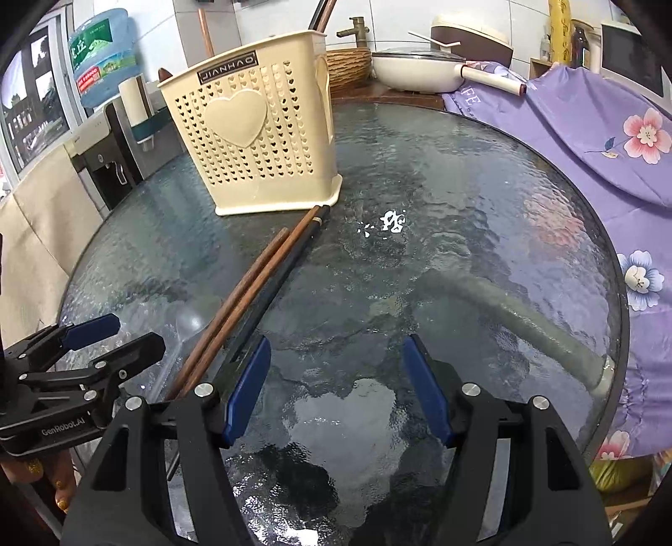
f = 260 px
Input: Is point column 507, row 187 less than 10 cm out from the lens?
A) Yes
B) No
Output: B
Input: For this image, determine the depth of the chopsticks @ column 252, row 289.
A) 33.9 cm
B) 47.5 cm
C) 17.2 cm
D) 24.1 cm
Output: C
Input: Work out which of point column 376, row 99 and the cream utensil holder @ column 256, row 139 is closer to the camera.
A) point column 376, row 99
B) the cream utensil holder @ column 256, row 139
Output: B
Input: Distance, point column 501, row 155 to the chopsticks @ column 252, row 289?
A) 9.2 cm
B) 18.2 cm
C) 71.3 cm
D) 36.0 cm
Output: D
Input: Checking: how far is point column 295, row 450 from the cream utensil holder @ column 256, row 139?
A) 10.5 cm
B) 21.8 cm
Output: B
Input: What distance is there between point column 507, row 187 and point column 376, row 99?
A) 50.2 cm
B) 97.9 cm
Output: A
